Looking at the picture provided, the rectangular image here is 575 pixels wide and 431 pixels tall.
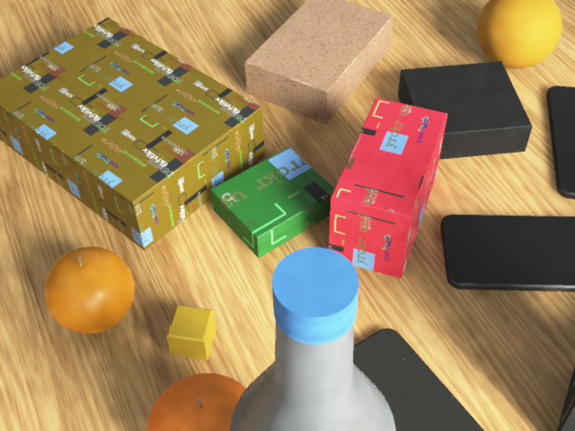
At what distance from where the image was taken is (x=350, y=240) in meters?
0.627

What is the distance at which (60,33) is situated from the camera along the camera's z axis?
0.872 metres

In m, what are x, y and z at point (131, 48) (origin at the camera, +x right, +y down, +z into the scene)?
(-0.150, -0.160, 0.749)

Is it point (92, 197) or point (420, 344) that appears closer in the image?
point (420, 344)

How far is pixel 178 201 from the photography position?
0.665 meters

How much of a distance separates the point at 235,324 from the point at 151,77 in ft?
0.831

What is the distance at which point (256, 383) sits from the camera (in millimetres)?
341

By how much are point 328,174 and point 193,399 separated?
29.2 centimetres

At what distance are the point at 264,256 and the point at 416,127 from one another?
167 millimetres

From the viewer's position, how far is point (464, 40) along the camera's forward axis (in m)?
0.852

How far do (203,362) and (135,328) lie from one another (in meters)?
0.064

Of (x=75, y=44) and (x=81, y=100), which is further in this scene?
(x=75, y=44)

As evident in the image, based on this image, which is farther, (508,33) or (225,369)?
(508,33)

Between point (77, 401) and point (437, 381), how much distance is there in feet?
0.869

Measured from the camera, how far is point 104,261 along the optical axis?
0.584 meters

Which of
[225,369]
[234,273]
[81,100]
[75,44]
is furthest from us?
[75,44]

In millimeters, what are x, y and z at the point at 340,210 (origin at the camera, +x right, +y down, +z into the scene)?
(41, -4, 605)

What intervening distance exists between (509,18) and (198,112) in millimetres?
324

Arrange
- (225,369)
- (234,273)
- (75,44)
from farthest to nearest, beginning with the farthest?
(75,44)
(234,273)
(225,369)

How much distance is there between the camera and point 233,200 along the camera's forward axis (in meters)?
0.664

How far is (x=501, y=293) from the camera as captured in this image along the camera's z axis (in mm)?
630

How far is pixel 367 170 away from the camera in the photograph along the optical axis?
2.017 ft

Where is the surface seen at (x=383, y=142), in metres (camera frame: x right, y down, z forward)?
(0.078, -0.060, 0.635)
